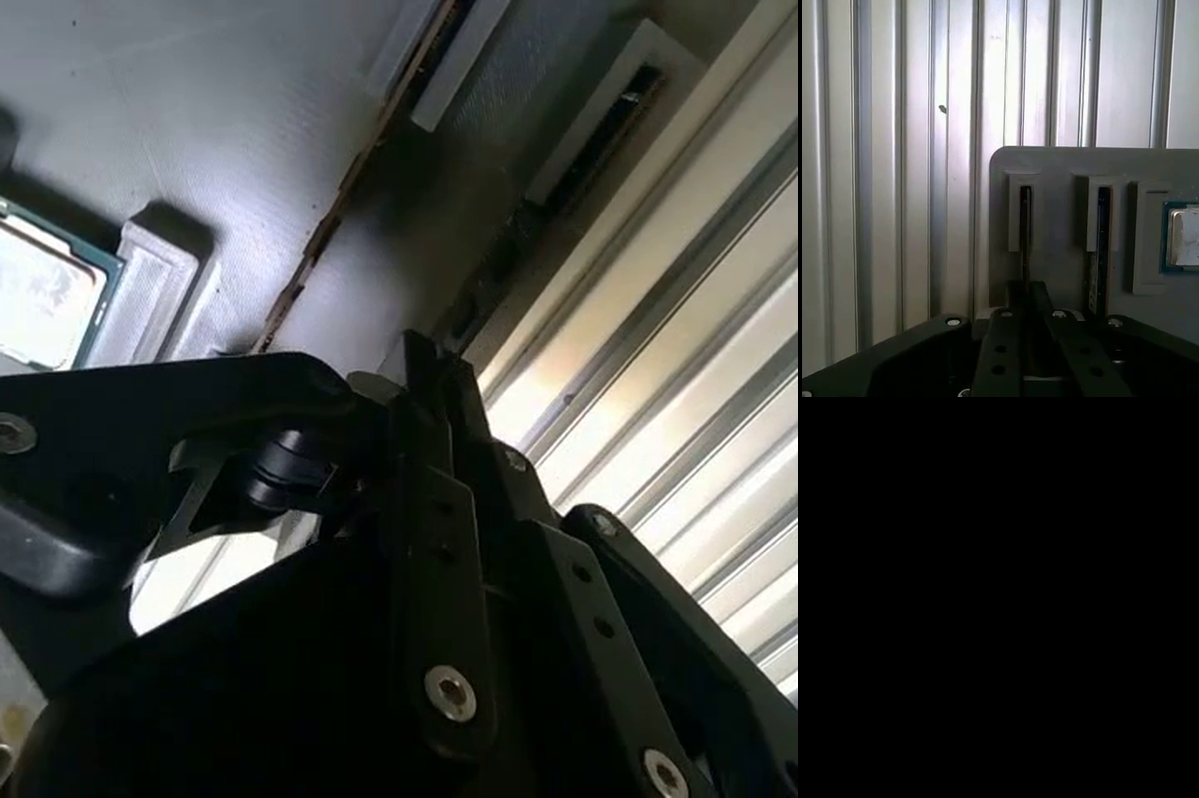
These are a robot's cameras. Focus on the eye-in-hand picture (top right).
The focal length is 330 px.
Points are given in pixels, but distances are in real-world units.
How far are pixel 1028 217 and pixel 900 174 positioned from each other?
0.237ft

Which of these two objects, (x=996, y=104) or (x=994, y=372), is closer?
(x=994, y=372)

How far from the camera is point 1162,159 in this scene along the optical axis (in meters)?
0.17

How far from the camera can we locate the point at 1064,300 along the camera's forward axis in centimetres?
17.3

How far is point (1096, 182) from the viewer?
0.490ft

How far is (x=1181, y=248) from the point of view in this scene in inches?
6.36

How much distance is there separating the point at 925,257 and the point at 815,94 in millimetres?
103

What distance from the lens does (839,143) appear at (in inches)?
6.80

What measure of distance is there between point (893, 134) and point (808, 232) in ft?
0.23

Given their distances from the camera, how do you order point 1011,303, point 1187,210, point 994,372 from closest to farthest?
point 994,372 < point 1011,303 < point 1187,210

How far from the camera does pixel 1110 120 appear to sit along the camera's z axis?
17.5 cm

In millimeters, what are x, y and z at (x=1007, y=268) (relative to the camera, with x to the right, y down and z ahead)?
(4, 37, 172)

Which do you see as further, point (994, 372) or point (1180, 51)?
point (1180, 51)

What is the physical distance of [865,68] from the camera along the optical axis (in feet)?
0.56

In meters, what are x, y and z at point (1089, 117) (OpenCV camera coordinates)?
(0.048, -0.044, 0.175)

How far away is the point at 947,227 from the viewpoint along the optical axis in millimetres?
178

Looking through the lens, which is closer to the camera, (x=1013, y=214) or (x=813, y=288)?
(x=1013, y=214)

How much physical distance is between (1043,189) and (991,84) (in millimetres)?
62

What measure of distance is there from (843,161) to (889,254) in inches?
2.19

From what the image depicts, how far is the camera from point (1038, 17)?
0.559ft

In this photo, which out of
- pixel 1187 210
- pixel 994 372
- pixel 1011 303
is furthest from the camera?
pixel 1187 210

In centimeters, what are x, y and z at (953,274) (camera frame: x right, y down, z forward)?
(-2.6, 4.2, 18.0)

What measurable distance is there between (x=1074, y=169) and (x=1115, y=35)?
0.246ft
